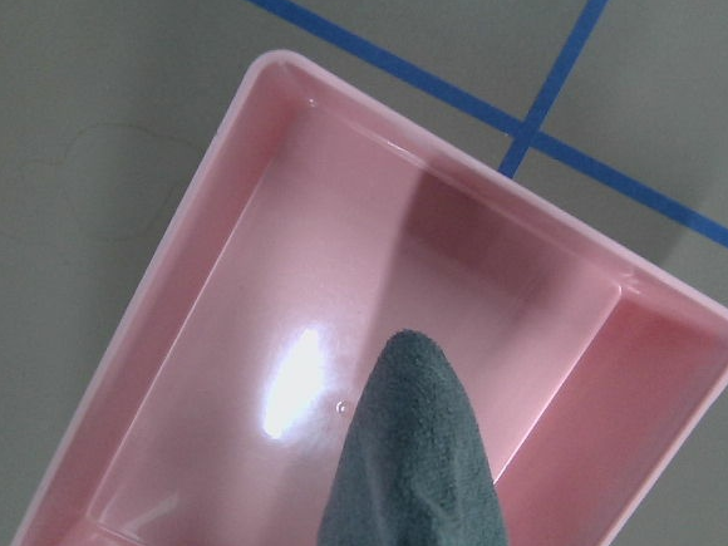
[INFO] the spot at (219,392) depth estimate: 36 centimeters
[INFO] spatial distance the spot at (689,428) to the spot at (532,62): 21 centimeters
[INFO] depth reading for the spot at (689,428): 26 centimeters
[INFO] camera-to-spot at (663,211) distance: 34 centimeters
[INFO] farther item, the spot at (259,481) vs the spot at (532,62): the spot at (259,481)
